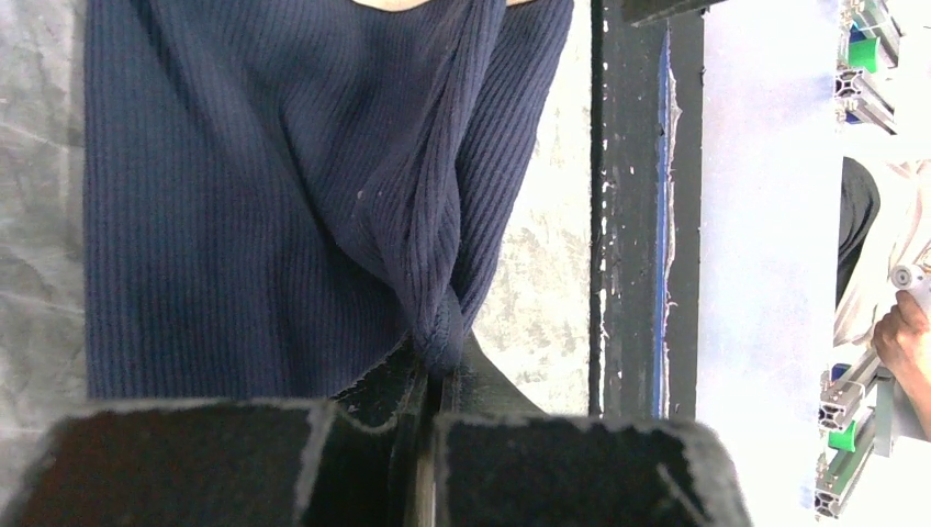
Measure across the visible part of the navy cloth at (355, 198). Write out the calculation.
True size: about 10.2 cm
Edges: (85, 198), (515, 198)
Apparent size = 515 - 85 = 430 px
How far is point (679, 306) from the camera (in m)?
0.311
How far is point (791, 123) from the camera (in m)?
0.462
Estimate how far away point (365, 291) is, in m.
0.150
